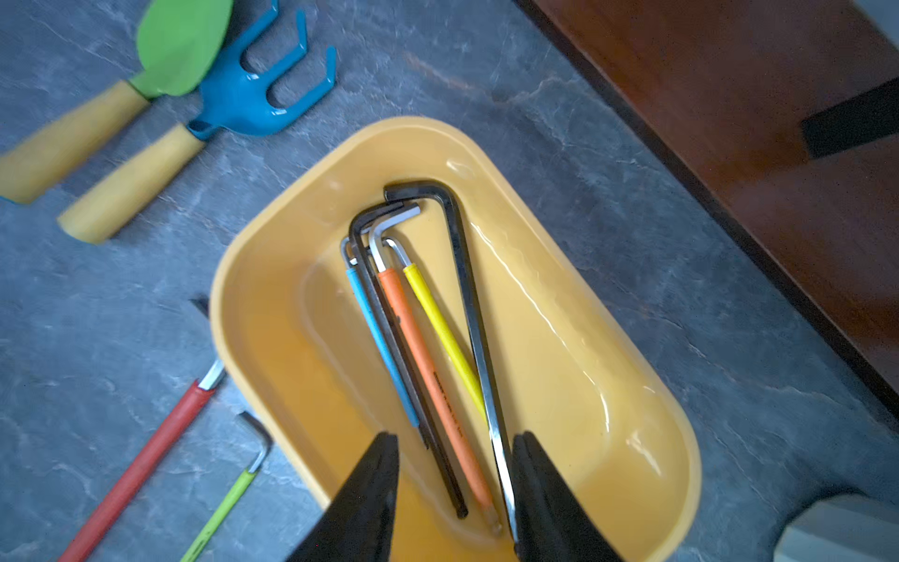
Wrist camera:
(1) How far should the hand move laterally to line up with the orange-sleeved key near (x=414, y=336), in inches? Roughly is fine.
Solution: left 1 inch
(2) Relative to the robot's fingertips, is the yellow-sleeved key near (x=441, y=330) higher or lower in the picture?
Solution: higher
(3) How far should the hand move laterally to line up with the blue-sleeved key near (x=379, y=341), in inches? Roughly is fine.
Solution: left 2 inches
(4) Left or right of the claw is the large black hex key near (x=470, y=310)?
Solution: right
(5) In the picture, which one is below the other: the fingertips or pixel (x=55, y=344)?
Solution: the fingertips
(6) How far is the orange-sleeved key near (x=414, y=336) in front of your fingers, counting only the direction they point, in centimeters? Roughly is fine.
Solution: 10 centimeters
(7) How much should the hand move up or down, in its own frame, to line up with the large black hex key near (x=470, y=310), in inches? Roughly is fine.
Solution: down 1 inch
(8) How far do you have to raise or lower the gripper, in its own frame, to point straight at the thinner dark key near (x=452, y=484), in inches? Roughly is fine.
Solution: down 5 inches
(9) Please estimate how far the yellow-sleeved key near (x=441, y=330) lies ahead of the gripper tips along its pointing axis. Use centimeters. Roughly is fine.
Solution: 11 centimeters
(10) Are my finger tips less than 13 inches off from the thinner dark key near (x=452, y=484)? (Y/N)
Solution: Y
